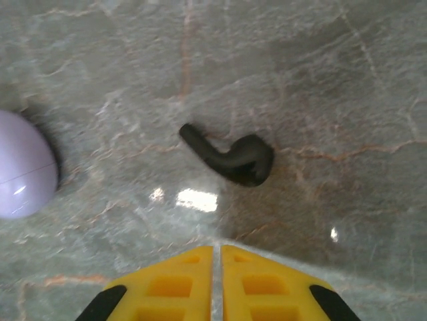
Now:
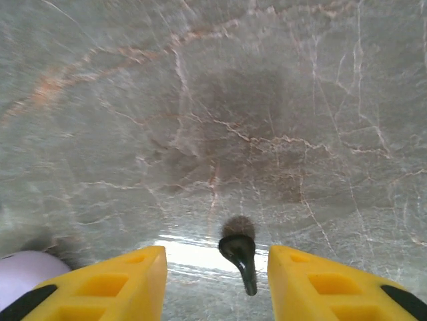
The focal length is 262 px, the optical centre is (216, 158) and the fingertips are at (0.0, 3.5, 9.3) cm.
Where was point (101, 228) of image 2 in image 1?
[65, 78]
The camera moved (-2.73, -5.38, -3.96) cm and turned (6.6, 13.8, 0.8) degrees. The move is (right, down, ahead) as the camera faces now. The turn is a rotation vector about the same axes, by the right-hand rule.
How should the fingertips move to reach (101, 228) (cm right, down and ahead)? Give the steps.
Match in image 1: (65, 78)
Lens distortion: small
Without the rotation = (65, 78) rotated by (-6.6, -13.8, -0.8) degrees = (-29, 101)
Disparity in x = -29 - 101 = -130 px
Pixels from centre = -29 - 216 = -245 px
Depth = (focal length * move right - pixels from centre * move ahead) / disparity = (262 * (-2.73) - (-245) * (-3.96)) / (-130) = (-715.26 - 970.2) / (-130) = -1685.46 / (-130) = 13.0 cm
Right of the camera = (x - centre x) * depth / focal length = (101 - 216) * 13.0 / 262 = -5.7 cm
Down from the camera = (y - centre y) * depth / focal length = (228 - 158) * 13.0 / 262 = 3.5 cm
Offset = (right, down, depth) - fingertips = (-5.7, 3.5, 13.0) - (0.0, 3.5, 9.3) = (-5.7, 0.0, 3.7) cm
If I closed now, would that point be between the fingertips? no
